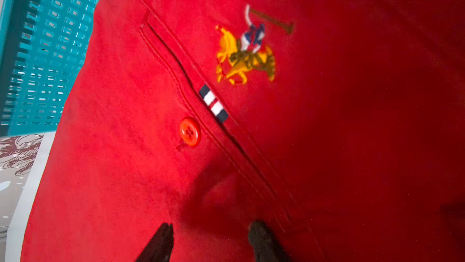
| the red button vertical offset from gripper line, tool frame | up 44mm |
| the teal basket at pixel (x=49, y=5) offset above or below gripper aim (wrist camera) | up 114mm |
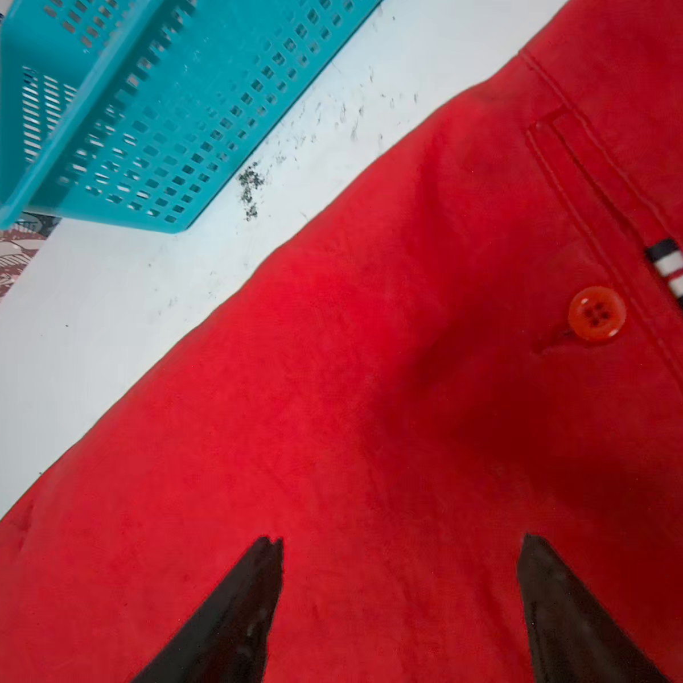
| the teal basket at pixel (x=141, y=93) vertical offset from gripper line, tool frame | up 105mm |
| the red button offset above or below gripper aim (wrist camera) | up 38mm |
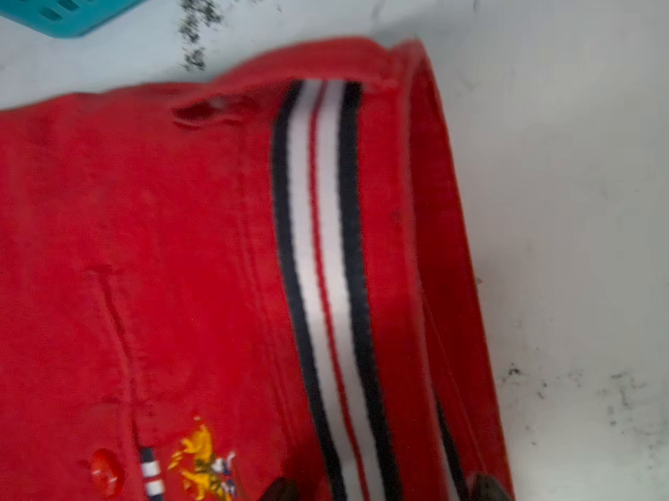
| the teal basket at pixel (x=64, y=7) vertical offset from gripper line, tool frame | up 125mm |
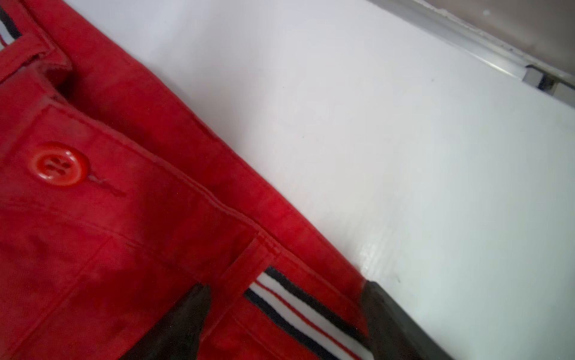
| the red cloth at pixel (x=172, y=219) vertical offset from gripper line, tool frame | up 32mm |
